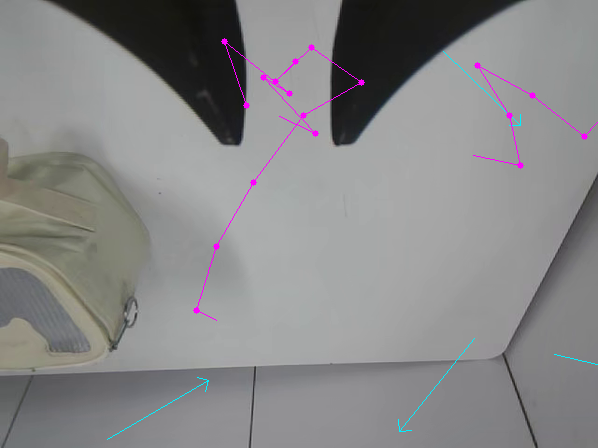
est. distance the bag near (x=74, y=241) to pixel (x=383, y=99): 14 inches
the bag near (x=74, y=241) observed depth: 15 inches
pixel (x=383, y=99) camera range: 4 inches
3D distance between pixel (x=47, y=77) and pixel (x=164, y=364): 18 inches
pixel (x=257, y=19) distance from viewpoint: 14 inches
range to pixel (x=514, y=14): 14 inches
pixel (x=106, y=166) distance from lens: 17 inches
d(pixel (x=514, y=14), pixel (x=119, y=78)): 13 inches
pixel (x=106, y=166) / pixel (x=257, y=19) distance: 8 inches
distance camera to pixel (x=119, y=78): 15 inches
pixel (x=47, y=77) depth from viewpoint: 15 inches
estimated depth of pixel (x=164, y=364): 28 inches
